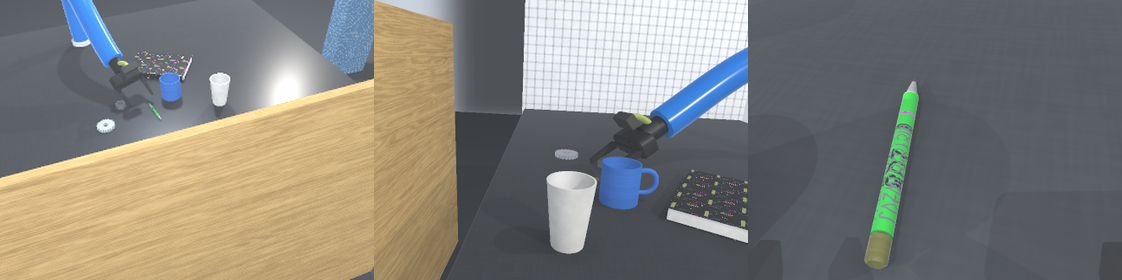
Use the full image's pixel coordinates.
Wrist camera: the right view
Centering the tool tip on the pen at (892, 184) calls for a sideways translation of 1.5 centimetres to the left.
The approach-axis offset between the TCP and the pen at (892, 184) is 4.3 centimetres.
